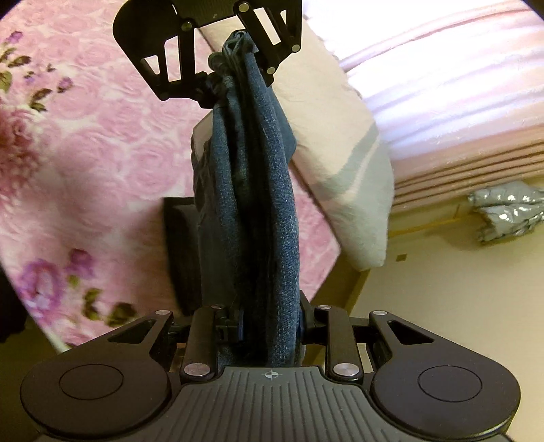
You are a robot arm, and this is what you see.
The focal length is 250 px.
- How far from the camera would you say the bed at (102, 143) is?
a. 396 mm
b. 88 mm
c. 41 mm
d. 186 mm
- a.
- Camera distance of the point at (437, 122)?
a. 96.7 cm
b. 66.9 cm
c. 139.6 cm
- c.
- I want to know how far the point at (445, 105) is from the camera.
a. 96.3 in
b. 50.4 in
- b.
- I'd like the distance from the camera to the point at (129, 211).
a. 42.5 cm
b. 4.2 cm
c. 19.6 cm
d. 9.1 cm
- a.
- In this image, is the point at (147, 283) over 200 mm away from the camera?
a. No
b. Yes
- b.
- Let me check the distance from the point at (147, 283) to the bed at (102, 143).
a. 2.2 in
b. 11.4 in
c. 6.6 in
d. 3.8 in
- b.
